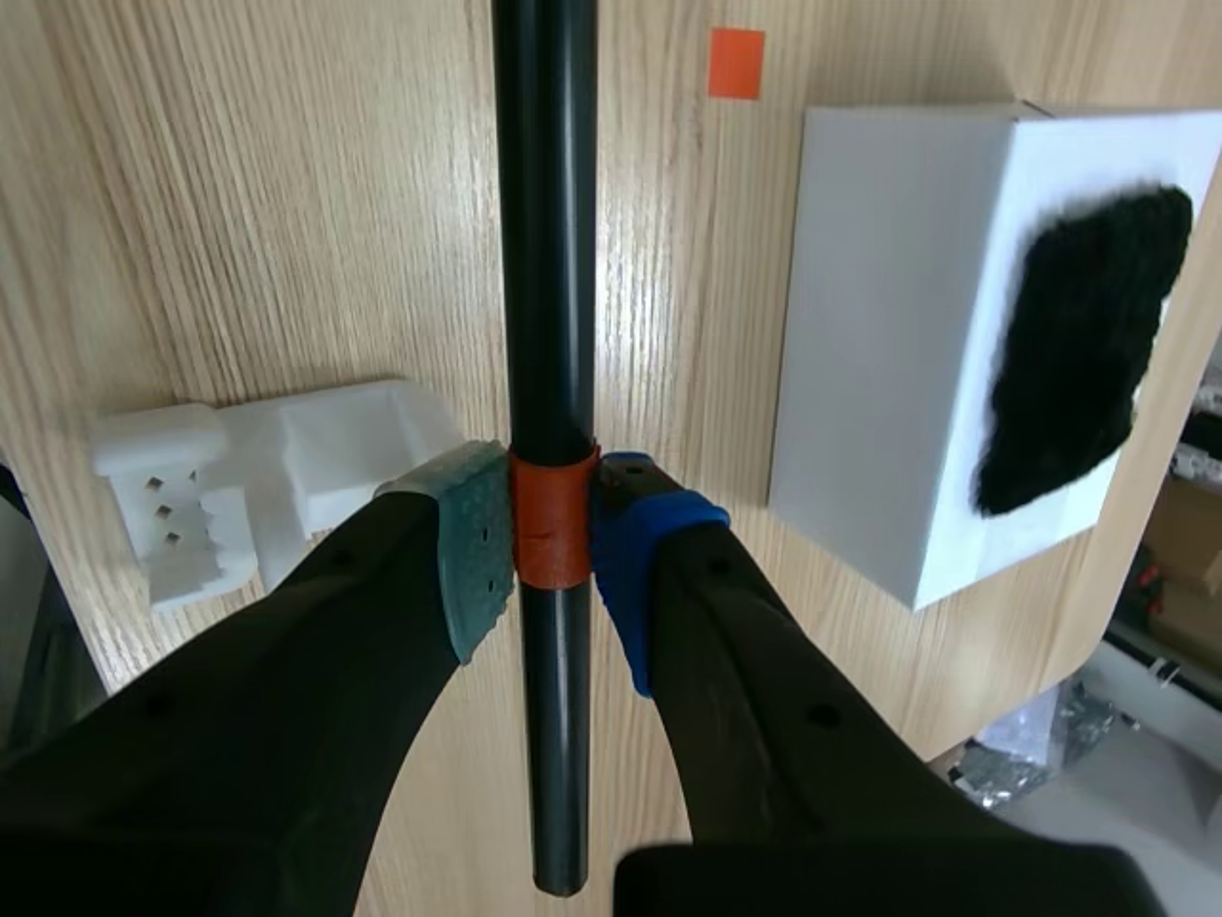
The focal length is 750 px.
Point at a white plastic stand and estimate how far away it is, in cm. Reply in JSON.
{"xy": [226, 491], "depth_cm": 17.2}
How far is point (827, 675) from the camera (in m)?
0.07
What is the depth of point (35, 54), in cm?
14.9
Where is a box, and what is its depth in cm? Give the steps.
Pixel: (1186, 520)
Edges: (1182, 482), (1182, 583)
Apparent span = 583 - 482 = 101 px
True span ~ 26.9 cm
Distance from the camera = focal length * true span / apparent span = 750 * 26.9 / 101 = 199.8 cm
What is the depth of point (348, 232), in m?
0.19
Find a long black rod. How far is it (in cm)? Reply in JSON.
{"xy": [545, 39], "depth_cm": 8.7}
